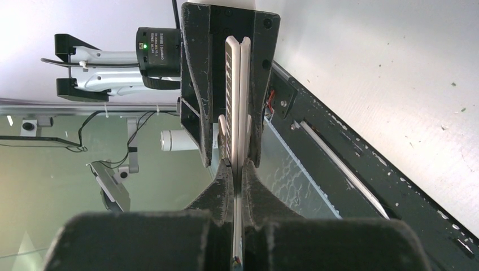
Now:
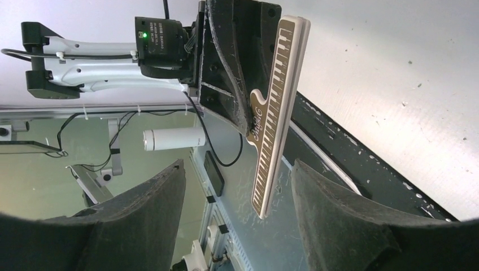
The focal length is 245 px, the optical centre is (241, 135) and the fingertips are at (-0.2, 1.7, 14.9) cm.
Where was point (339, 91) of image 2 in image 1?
[369, 108]
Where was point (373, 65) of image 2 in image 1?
[410, 84]
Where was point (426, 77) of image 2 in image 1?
[471, 101]
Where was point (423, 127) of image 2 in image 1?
[464, 155]
